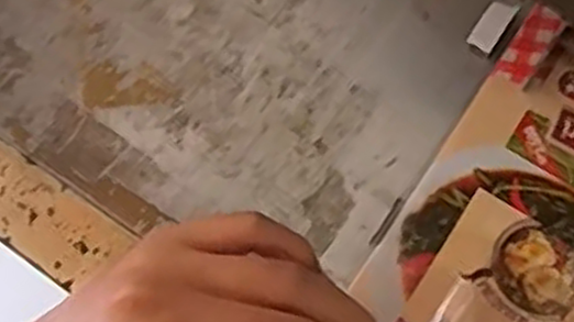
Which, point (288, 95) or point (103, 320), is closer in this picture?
point (103, 320)

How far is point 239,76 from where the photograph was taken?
1.223 feet

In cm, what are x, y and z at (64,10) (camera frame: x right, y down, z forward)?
(-10.8, -7.3, 38.9)

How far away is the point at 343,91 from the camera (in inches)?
14.53

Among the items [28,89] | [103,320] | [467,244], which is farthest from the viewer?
[28,89]

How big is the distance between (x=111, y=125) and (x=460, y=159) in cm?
15.7

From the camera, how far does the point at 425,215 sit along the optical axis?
1.128 feet

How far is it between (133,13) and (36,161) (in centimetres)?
8.4

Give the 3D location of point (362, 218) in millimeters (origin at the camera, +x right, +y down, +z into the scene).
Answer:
(32, 25, 348)

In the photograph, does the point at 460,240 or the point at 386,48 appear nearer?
the point at 460,240

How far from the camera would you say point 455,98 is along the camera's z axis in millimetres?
365

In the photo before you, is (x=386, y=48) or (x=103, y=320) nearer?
(x=103, y=320)

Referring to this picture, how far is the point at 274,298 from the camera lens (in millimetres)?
268

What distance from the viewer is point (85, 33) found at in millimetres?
384

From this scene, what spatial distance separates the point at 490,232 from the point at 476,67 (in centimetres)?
7.8

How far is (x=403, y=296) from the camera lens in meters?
0.33

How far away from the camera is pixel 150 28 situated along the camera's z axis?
38.4cm

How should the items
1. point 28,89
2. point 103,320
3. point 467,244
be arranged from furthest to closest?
point 28,89 → point 467,244 → point 103,320

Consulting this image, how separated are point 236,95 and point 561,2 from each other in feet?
0.48

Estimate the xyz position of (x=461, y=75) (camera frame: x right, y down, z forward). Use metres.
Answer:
(0.080, -0.039, 0.369)

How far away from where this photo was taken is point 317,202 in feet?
1.15

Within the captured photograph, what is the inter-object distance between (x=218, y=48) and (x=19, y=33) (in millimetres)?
97

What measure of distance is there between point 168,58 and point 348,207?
11.0cm
